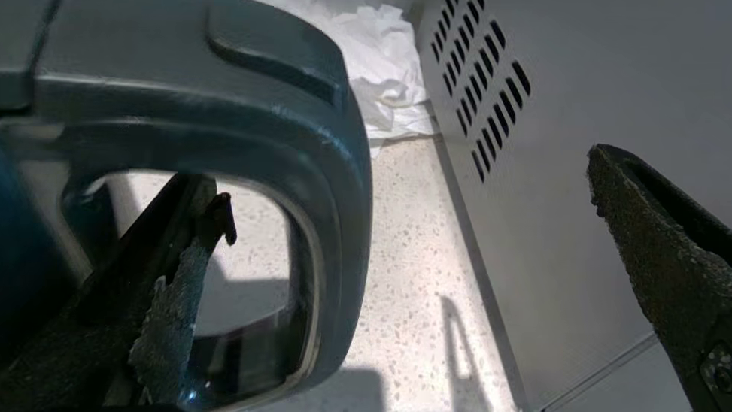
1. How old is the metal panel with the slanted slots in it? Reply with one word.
Unknown
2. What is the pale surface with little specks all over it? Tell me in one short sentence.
It looks like a speckled floor.
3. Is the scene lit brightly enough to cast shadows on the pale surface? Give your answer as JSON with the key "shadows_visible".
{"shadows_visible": true}
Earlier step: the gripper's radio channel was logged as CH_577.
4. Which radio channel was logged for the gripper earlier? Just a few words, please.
Channel CH_577
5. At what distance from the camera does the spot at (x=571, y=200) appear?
0.210 metres
